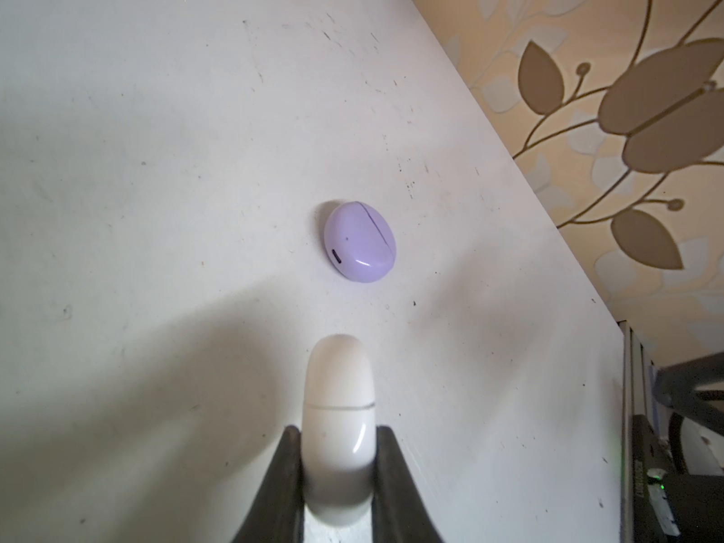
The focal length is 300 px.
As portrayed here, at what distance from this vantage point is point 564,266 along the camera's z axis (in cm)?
46.1

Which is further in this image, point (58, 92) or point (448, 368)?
point (448, 368)

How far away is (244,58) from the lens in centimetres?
20.5

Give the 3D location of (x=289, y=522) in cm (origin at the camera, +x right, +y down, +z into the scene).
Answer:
(-1.6, 5.1, 6.4)

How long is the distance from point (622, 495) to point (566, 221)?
15.87 inches

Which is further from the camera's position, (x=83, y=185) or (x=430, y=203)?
(x=430, y=203)

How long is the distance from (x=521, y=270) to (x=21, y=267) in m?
0.39

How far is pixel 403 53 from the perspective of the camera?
0.40 m

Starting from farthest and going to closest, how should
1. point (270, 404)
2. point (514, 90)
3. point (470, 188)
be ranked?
1. point (514, 90)
2. point (470, 188)
3. point (270, 404)

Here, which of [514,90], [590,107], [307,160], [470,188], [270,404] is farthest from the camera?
[514,90]

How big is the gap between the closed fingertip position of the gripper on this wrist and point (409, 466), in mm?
88

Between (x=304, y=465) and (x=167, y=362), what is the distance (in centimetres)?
7.1

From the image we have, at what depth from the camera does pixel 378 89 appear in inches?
12.35

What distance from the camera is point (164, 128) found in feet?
0.48

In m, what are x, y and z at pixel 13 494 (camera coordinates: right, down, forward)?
(-0.097, 0.058, 0.077)

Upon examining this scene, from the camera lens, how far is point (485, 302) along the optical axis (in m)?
0.28

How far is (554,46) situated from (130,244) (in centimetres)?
64.0

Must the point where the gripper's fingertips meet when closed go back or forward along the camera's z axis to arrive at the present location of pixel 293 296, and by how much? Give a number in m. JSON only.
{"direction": "forward", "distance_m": 0.062}

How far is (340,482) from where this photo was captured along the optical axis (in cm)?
7.3

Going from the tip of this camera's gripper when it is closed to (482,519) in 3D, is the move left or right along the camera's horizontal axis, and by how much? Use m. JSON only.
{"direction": "right", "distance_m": 0.076}

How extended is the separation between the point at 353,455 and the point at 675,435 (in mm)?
487

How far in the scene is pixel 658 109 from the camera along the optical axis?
46.3 centimetres

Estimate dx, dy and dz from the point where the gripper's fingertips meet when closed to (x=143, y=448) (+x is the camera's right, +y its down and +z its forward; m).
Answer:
(-0.066, 0.006, 0.004)

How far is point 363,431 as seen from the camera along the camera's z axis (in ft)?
0.26

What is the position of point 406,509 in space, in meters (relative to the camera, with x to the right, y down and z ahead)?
(0.009, 0.047, 0.065)

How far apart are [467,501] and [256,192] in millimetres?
202

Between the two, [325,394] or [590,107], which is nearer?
[325,394]
